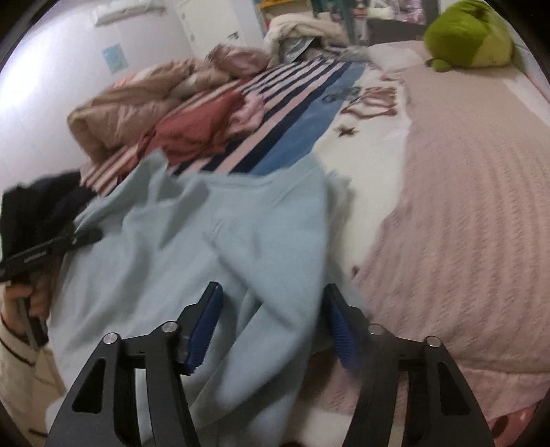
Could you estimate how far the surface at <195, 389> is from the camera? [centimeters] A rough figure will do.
Around 9 cm
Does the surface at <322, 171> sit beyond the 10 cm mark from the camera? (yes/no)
Yes
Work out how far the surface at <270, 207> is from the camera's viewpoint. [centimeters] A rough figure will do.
Around 16 cm
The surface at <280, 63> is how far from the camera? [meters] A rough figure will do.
Around 1.26 m
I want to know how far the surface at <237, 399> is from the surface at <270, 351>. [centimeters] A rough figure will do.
Around 3 cm
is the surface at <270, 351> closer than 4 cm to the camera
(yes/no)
No
